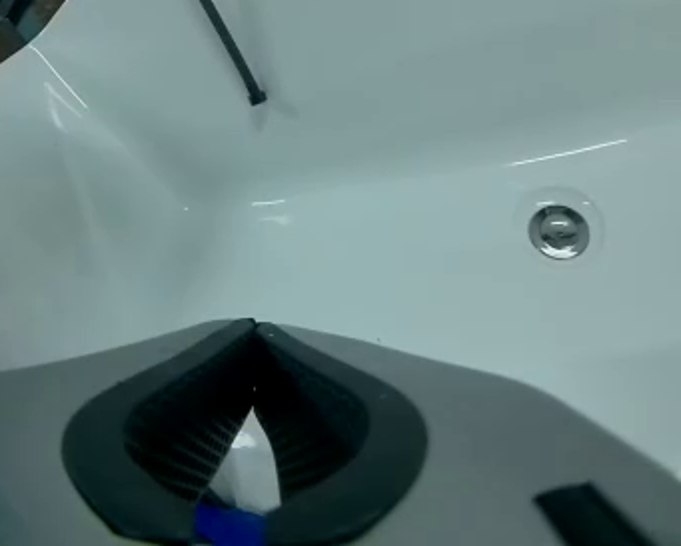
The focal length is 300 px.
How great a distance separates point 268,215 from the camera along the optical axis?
43.6 centimetres

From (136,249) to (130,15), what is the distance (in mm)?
350

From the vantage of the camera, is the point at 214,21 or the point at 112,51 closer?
the point at 214,21

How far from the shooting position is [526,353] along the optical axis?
0.286 meters

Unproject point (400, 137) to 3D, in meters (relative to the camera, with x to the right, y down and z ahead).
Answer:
(0.077, -0.156, 0.341)

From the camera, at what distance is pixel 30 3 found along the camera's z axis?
455mm

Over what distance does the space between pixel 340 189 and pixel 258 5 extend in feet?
0.840

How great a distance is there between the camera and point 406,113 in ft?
1.036

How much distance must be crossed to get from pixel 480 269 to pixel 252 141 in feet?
1.046

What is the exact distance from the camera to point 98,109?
13.23 inches

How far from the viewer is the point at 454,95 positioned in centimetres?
29.1

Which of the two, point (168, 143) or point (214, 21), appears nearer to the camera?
point (214, 21)

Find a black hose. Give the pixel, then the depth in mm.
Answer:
[206,1], 212 mm

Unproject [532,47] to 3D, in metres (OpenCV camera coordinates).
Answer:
(0.209, -0.205, 0.237)

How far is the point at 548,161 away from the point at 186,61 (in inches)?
18.21

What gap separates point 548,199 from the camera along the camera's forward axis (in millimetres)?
316

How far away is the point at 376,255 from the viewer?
1.207 feet
